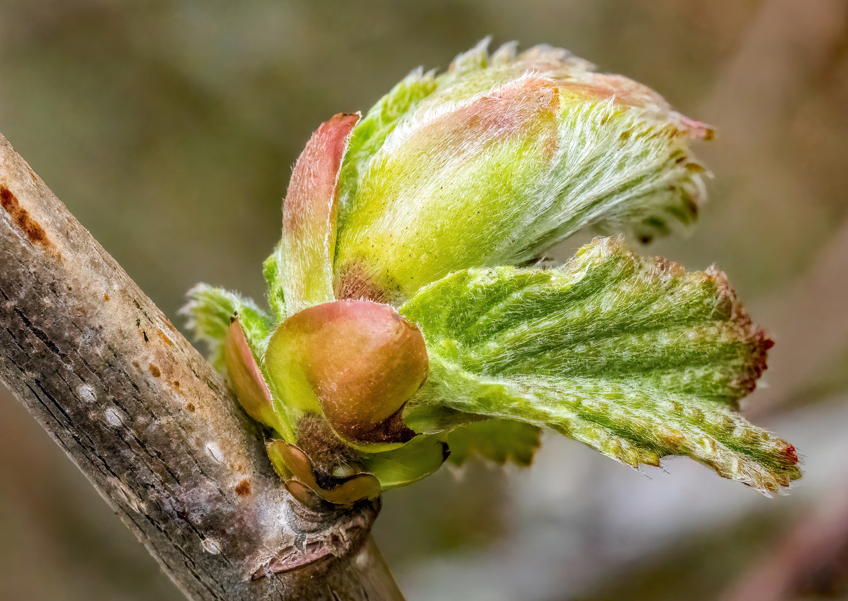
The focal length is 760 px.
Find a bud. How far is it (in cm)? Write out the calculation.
Location: (507, 170)
Opposite edges: (339, 218), (705, 126)
Size in the image = √((705 - 339)² + (218 - 126)²) = 377 px
Real size ≈ 1.2 cm
Depth = focal length × real size / size in the image = 760 × 1.2 / 377 = 2.4 cm
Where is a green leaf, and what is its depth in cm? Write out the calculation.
Location: (604, 357)
Opposite edges: (403, 306), (790, 445)
Size in the image = √((790 - 403)² + (445 - 306)²) = 411 px
Real size ≈ 1.3 cm
Depth = focal length × real size / size in the image = 760 × 1.3 / 411 = 2.4 cm
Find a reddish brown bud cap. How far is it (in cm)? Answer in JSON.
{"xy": [355, 360], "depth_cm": 2.2}
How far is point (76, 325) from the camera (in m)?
0.022
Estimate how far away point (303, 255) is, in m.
0.025
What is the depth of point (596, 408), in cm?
2.3
